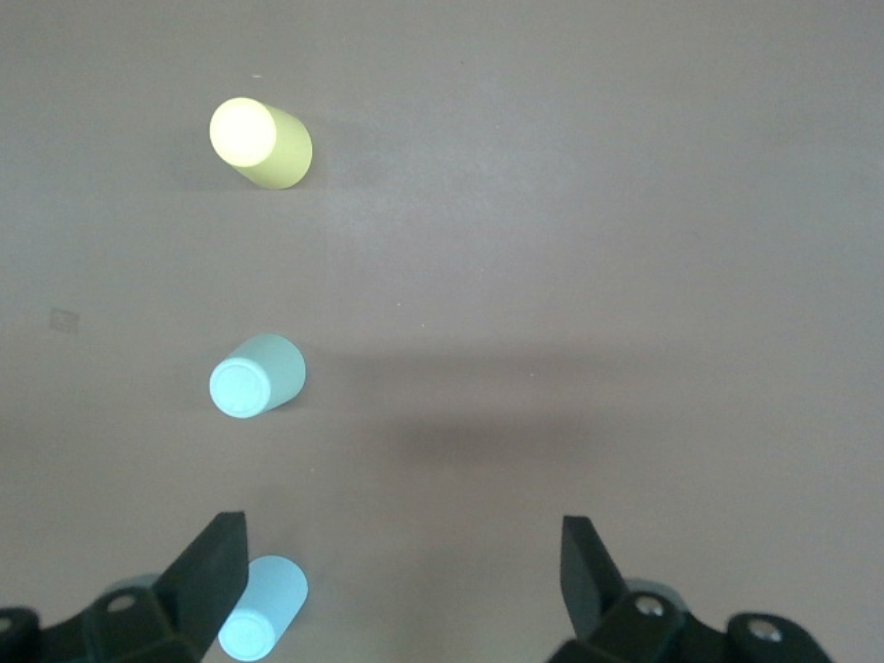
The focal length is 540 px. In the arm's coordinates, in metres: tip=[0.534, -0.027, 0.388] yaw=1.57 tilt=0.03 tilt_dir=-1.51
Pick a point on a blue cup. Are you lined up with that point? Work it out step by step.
Blue cup: pixel (263, 373)
Spot straight below the gripper: (443, 346)
Offset right in the image ≈ -0.160 m
Offset up in the image ≈ -0.012 m
Image right, in the arm's axes = (cos(yaw), sin(yaw)) = (cos(1.57), sin(1.57)) = (0.001, 1.000)
Image up, in the arm's axes = (-sin(yaw), cos(yaw)) = (-1.000, 0.001)
Move = offset right × image right + offset up × image up = -0.160 × (0.001, 1.000) + (-0.012) × (-1.000, 0.001) = (0.012, -0.160) m
Goal = tip + move = (0.534, -0.027) + (0.012, -0.160) = (0.546, -0.187) m
Distance to move = √(0.012² + (-0.160)²) = 0.160 m
Lined up (within 0.02 m)? 0.160 ≥ 0.02, so no
